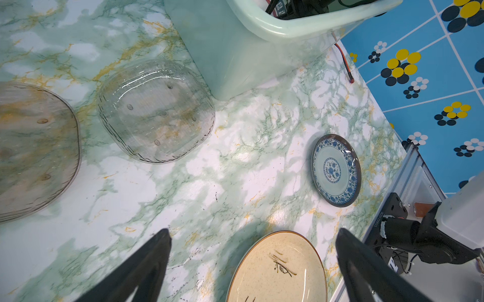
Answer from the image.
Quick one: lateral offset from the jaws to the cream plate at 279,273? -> 5.1cm right.
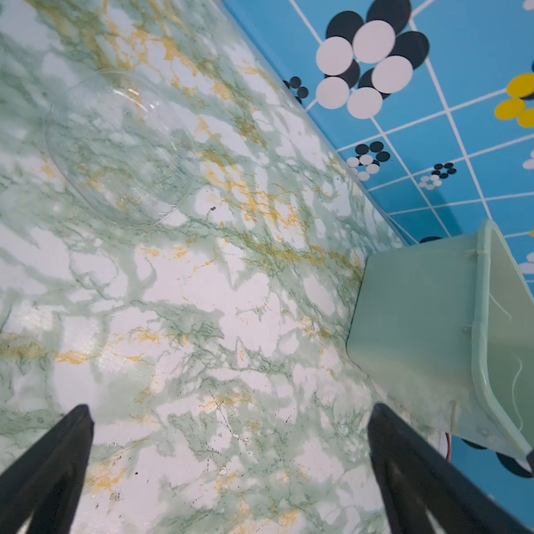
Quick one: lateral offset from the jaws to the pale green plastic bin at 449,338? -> 29.3cm right.
